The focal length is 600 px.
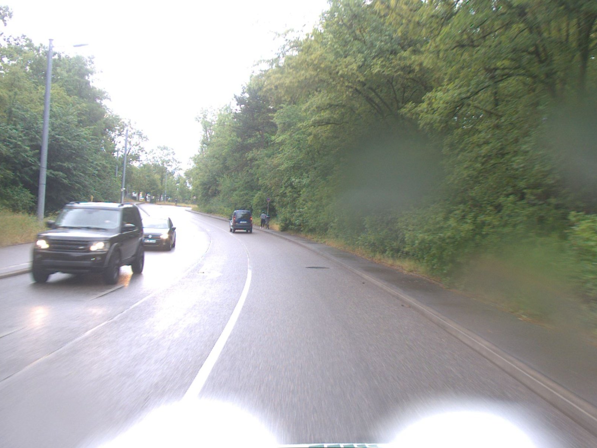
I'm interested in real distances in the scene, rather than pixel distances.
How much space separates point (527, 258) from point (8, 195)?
2901cm

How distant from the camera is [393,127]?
2058cm

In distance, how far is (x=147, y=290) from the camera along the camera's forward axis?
44.3ft

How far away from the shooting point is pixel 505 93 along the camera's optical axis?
1736 cm

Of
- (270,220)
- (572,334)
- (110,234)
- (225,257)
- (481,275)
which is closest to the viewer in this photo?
(572,334)

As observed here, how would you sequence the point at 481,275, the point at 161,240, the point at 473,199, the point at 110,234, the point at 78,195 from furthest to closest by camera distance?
the point at 78,195, the point at 161,240, the point at 110,234, the point at 473,199, the point at 481,275

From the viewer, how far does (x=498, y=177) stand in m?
14.2

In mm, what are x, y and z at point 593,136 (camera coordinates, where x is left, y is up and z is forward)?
(-4851, 1381, 9713)

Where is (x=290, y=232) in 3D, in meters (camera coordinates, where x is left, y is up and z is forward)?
(0.60, -0.68, 48.09)

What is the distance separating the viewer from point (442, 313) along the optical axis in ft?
31.2

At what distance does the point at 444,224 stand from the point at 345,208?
46.0 feet

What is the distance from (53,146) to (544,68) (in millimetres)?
31227

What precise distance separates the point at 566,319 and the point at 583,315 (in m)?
0.27

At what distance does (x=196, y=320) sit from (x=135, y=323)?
2.99 feet

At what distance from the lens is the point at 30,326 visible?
898 centimetres

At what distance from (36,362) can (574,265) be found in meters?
7.48

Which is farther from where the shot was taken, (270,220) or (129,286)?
(270,220)

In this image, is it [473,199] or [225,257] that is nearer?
[473,199]

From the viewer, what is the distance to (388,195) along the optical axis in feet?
79.7

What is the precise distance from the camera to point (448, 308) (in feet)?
33.3

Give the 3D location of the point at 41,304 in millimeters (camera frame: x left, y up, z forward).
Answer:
(4649, -1380, 11133)

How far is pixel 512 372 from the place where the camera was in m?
6.24

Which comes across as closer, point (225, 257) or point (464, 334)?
point (464, 334)
